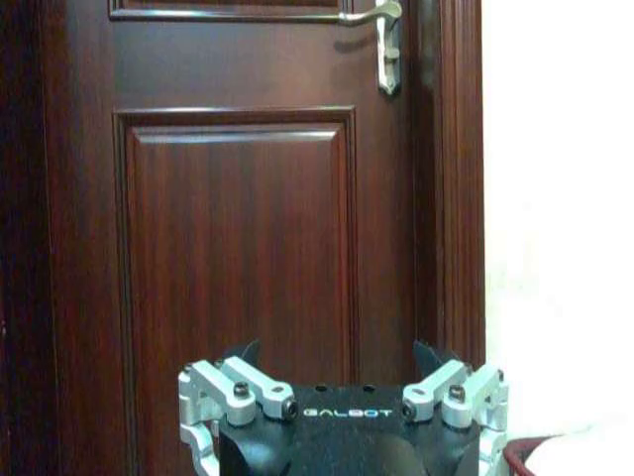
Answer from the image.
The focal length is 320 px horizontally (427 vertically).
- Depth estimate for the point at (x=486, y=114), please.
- The point at (x=486, y=114) sits about 54.4 cm away.
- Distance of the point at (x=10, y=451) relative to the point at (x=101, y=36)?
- It's about 52.9 cm.
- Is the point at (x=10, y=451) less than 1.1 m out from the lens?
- yes
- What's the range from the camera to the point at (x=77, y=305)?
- 57.5 cm, roughly.
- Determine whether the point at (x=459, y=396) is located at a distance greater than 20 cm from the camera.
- no
